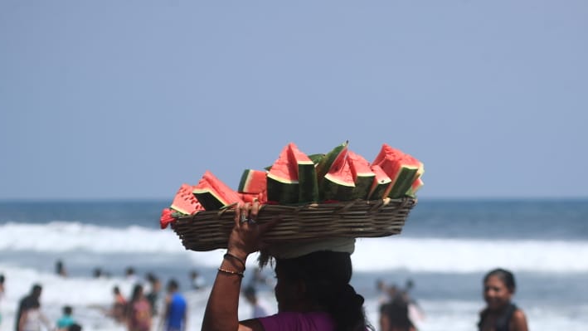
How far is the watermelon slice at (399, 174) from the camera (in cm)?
703.5
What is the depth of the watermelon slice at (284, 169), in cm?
669.1
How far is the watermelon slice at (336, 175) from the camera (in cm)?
673.8
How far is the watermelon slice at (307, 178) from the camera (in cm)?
667.2
